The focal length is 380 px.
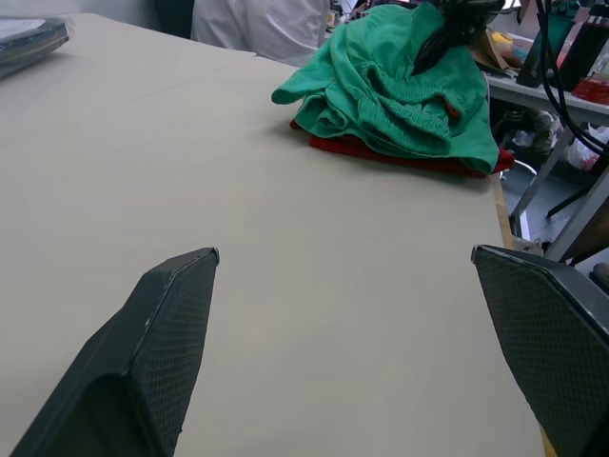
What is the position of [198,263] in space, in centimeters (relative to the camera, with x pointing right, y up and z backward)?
(-2.4, -0.8, -8.6)

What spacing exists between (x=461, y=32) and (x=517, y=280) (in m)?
0.433

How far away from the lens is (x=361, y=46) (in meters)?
0.409

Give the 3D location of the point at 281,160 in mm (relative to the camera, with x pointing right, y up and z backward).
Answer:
(-21, 62, -350)

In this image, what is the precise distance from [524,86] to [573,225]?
1.460 ft

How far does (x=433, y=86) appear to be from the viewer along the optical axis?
0.412 meters

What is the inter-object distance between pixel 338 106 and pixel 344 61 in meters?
0.062

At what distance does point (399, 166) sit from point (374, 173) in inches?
1.60

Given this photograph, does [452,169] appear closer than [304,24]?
Yes

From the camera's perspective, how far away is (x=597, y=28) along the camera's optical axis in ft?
3.419

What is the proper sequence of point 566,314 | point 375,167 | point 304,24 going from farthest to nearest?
point 304,24 → point 375,167 → point 566,314

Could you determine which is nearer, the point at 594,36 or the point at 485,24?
the point at 485,24

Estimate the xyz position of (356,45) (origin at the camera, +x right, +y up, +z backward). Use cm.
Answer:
(5.8, 20.1, -41.0)

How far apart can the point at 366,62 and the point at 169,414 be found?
0.409m

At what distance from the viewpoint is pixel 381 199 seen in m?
0.321

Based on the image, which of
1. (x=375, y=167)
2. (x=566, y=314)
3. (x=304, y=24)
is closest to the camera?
(x=566, y=314)

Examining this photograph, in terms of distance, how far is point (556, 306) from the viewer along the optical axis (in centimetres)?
6.8

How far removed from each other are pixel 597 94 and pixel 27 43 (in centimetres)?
135.6

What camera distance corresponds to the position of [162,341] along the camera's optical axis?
64 millimetres

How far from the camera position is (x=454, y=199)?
1.132 feet

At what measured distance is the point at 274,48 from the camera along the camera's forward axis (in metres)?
0.901

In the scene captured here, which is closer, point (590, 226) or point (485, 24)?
point (485, 24)

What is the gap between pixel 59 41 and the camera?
474mm
